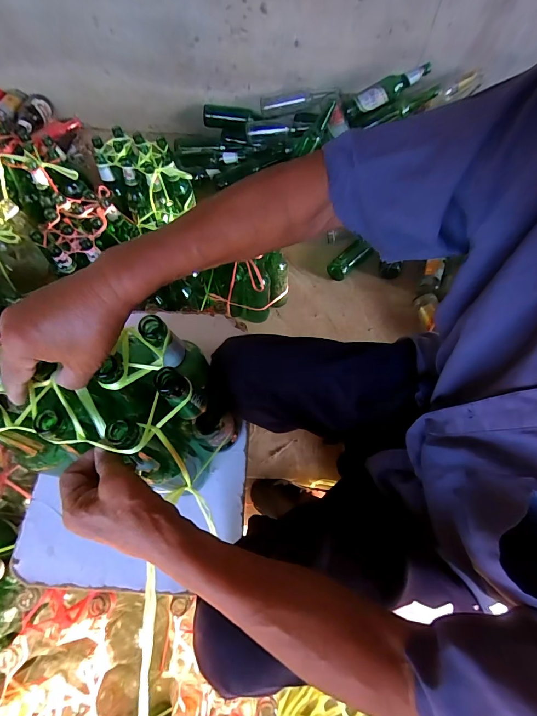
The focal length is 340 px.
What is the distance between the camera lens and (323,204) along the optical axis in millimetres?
314

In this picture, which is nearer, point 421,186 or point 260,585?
point 421,186

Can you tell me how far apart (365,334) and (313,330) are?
149 millimetres

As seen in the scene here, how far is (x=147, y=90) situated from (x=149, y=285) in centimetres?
129.7

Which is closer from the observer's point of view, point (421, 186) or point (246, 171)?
point (421, 186)

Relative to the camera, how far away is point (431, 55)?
1.008 m

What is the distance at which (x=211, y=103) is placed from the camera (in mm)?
1212

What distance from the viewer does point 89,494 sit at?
31.4cm

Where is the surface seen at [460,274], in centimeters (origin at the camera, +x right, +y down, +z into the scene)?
(17.8, -7.7, 31.5)

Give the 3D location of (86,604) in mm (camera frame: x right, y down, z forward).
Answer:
(-260, 352, 486)

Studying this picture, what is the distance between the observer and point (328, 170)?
29.9 centimetres

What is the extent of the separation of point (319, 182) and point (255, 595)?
35.9cm

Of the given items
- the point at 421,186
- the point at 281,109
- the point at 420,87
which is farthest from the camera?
the point at 281,109

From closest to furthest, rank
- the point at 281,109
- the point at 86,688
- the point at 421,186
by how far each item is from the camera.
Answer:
the point at 421,186
the point at 86,688
the point at 281,109

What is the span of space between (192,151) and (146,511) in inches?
48.66

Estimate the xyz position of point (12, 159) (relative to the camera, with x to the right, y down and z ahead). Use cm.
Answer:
(-63.7, -49.4, 84.7)

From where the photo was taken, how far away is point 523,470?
0.816 ft

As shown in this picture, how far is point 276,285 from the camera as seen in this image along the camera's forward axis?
36.23 inches

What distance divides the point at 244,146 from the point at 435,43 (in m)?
0.639

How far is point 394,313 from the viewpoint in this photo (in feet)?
3.295

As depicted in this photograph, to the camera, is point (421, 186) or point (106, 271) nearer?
point (421, 186)

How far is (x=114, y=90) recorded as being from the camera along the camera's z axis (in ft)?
3.942

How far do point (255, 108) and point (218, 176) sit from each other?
0.933 ft
